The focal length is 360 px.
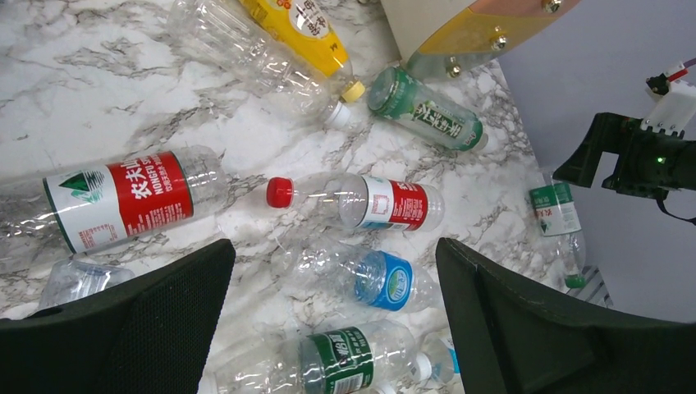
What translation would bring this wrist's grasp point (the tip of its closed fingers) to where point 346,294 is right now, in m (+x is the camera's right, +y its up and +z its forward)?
(0.002, -0.093, 0.279)

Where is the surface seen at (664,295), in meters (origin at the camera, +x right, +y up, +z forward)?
(0.589, -0.176, 0.663)

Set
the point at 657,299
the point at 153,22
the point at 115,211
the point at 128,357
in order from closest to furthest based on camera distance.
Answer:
the point at 128,357, the point at 115,211, the point at 153,22, the point at 657,299

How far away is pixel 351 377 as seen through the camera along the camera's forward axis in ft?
1.129

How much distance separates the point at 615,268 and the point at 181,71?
0.838 metres

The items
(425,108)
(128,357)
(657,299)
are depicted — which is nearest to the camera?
(128,357)

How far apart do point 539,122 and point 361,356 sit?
628 mm

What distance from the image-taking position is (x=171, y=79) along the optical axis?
370mm

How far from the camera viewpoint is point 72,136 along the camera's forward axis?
0.315m

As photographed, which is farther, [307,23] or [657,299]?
[657,299]

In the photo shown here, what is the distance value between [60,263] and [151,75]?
201 millimetres

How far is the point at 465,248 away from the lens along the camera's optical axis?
0.128 m

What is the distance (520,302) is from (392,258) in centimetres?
33.2

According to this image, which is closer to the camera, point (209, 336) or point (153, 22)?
point (209, 336)

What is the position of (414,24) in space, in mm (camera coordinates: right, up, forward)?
(79, 220, 440)

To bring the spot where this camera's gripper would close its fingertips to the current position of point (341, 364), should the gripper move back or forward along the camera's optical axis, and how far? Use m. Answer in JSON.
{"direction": "forward", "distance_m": 0.192}

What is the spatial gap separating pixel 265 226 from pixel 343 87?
20.7 centimetres

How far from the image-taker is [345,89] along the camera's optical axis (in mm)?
459

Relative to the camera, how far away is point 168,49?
374 millimetres

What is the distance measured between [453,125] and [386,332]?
0.301 meters

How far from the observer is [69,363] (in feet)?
0.208

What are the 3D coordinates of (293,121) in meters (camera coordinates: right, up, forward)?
(-0.071, 0.098, 0.438)

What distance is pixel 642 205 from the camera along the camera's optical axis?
646 millimetres

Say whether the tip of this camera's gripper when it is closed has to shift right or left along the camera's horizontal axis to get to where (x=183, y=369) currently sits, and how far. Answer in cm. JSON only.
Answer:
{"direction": "left", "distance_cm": 4.3}

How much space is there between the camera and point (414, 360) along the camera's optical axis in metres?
0.396

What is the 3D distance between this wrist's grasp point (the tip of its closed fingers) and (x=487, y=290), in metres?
0.069

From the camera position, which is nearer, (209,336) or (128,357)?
(128,357)
